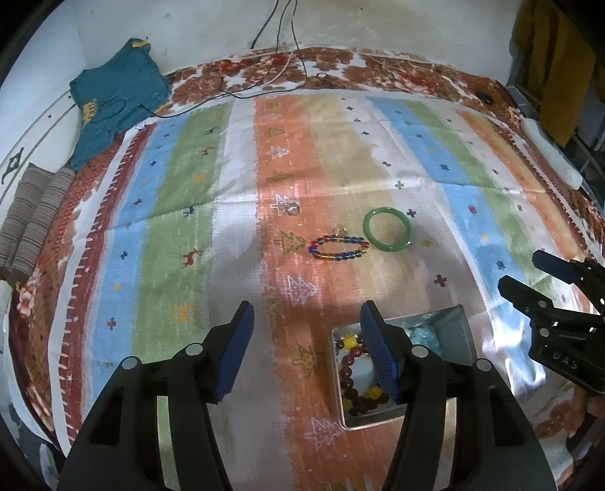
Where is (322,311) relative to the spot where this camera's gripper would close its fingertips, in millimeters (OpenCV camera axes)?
(18, 36, 126)

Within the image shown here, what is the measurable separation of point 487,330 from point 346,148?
385mm

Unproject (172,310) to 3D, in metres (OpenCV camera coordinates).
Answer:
(-0.165, 0.075, 0.246)

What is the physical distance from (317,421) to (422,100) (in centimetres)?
86.4

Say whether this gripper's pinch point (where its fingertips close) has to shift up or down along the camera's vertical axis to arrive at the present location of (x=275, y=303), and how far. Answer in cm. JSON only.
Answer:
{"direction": "down", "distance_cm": 2.6}

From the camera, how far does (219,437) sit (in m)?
0.167

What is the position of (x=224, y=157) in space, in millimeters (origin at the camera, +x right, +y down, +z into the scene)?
(-153, -171, 392)

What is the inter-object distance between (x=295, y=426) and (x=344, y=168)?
37.7 cm

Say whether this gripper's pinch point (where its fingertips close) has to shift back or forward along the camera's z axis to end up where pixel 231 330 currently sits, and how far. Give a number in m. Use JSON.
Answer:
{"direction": "back", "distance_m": 0.037}

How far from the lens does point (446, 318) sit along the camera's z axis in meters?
0.210

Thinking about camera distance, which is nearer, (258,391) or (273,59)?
(258,391)

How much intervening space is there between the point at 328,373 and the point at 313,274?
0.386ft

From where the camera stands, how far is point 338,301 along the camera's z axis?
0.264 m

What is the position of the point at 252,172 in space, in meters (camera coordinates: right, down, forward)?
(-0.091, -0.129, 0.369)

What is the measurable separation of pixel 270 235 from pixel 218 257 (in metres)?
0.076

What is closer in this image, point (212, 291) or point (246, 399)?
point (246, 399)

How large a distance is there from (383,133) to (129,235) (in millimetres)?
537

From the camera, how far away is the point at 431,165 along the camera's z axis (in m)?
0.396

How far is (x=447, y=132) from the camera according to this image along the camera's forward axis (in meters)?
0.483

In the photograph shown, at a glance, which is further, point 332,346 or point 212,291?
point 212,291

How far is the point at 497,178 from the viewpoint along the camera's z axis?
1.318 ft

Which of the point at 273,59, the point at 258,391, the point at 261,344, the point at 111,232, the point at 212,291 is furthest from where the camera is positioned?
the point at 273,59

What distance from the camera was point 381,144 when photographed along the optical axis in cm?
42.1

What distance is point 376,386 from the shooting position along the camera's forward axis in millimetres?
207

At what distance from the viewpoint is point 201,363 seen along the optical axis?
7.1 centimetres

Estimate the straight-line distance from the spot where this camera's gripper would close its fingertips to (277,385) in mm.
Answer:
129

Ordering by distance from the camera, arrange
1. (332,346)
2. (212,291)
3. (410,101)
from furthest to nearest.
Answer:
(410,101) > (212,291) > (332,346)
